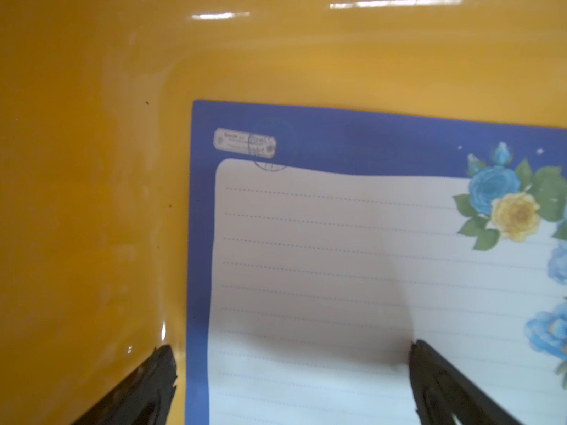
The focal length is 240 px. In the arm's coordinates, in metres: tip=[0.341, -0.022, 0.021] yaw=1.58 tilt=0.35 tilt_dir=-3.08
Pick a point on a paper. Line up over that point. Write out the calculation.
Paper: pixel (349, 272)
Spot straight below the gripper: (292, 347)
Gap right in the picture ≈ 0.021 m
Gap up in the picture ≈ 0.030 m
Picture right, in the arm's axes = (cos(yaw), sin(yaw)) = (cos(1.58), sin(1.58)) = (-0.009, 1.000)
Picture up, in the arm's axes = (-sin(yaw), cos(yaw)) = (-1.000, -0.009)
Move = gap right * picture right + gap up * picture up = 0.021 * (-0.009, 1.000) + 0.030 * (-1.000, -0.009) = (-0.030, 0.021) m
Target = tip + move = (0.341, -0.022) + (-0.030, 0.021) = (0.311, -0.001) m
Distance to move = sqrt((-0.030)^2 + 0.021^2) = 0.037 m
Lined up before the move (within 0.02 m)? 0.037 >= 0.02, so no
